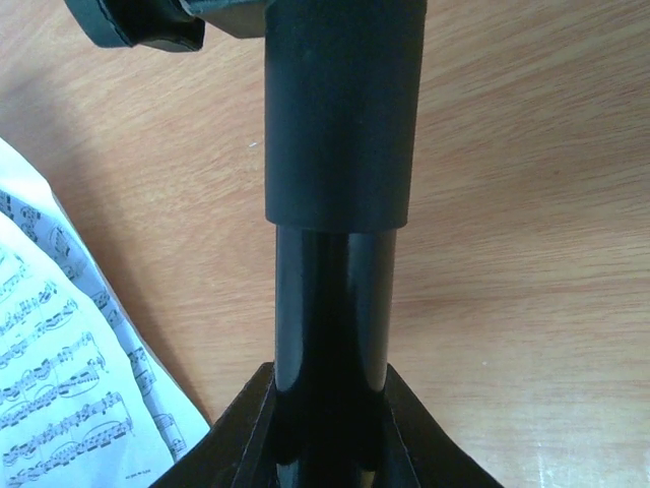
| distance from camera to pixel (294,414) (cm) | 7.3 |
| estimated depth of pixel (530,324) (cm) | 15.4 |
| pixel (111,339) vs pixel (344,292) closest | pixel (344,292) |
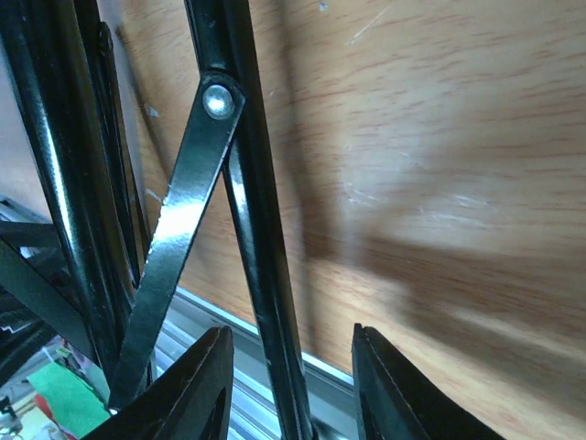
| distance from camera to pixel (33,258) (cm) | 19.0 |
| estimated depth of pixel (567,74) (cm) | 5.5 |
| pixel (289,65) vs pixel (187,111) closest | pixel (289,65) |
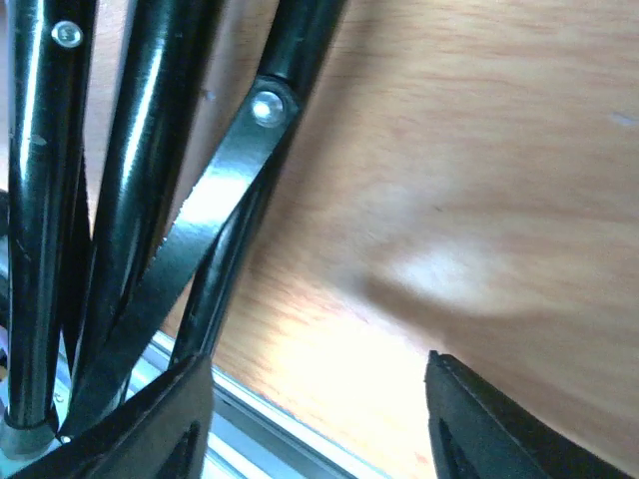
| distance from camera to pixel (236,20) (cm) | 11.7 |
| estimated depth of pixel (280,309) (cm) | 13.8 |
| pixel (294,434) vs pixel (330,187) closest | pixel (330,187) |
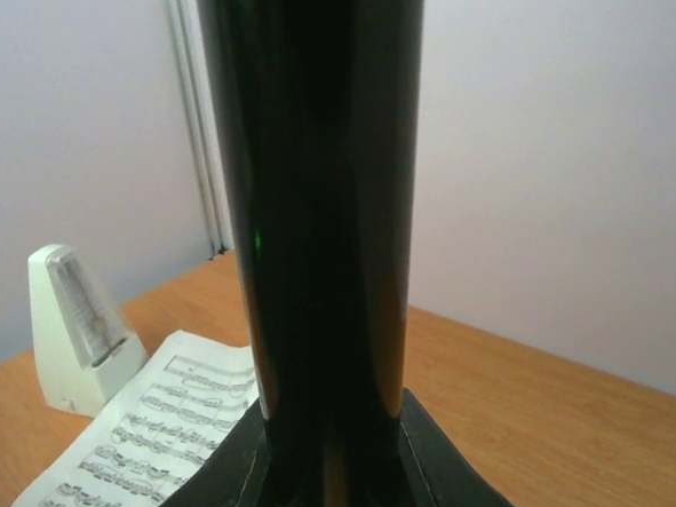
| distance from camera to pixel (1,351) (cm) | 68.5 |
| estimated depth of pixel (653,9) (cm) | 39.6 |
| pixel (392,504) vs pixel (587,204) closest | pixel (392,504) |
